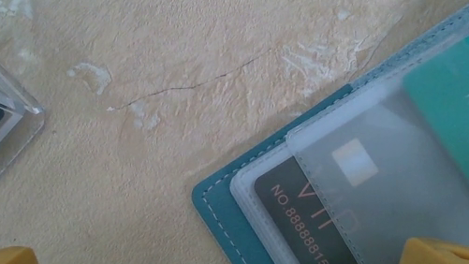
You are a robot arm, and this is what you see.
**Question:** Which half of the frame is the better place to drop a tool that must not touch the teal credit card @ <462, 90>, right or left?
**Answer:** Left.

**Question:** If I nudge the black card @ <292, 202> closer to the teal credit card @ <462, 90>, which way does it travel in the photo, left or right?
**Answer:** Right.

**Question:** Compared with the black card @ <292, 202>, does the teal credit card @ <462, 90> have more room between it and the photo's bottom edge?
**Answer:** Yes.

